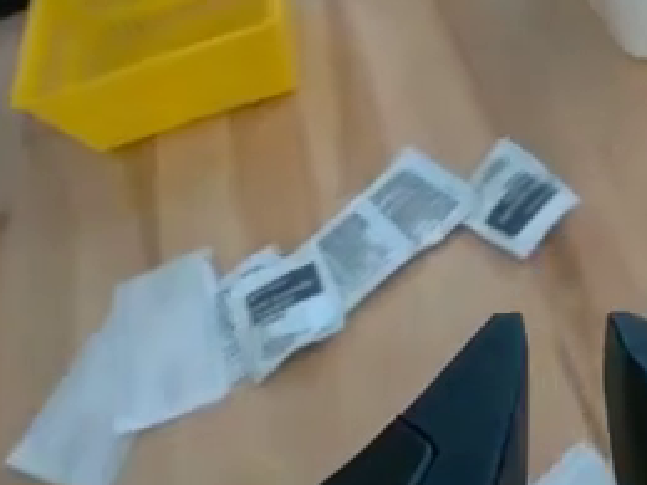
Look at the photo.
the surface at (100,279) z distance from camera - 45.3 cm.
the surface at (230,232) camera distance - 43.8 cm.
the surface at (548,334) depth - 33.4 cm.
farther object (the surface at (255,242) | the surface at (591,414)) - The surface at (255,242).
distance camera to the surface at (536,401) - 32.0 cm.
